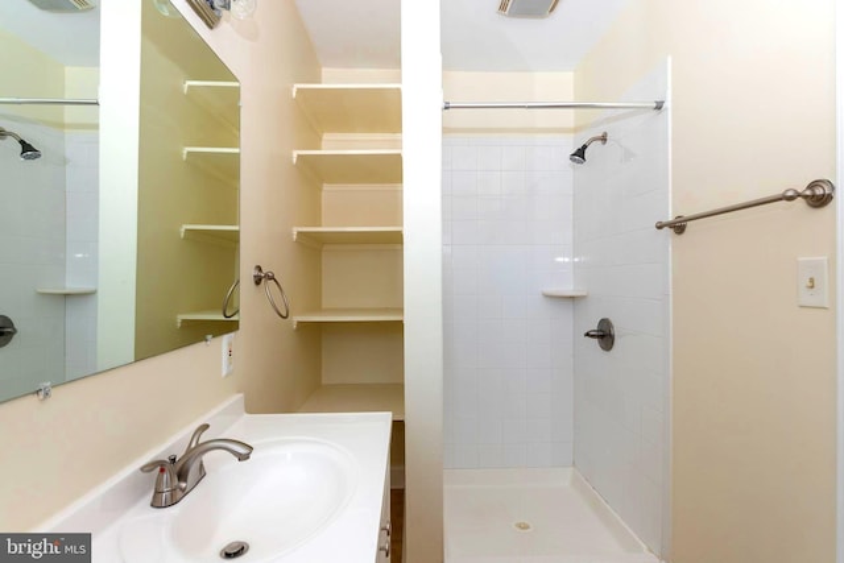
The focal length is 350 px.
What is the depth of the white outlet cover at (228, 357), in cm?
109.9
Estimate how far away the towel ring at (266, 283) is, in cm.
136.5
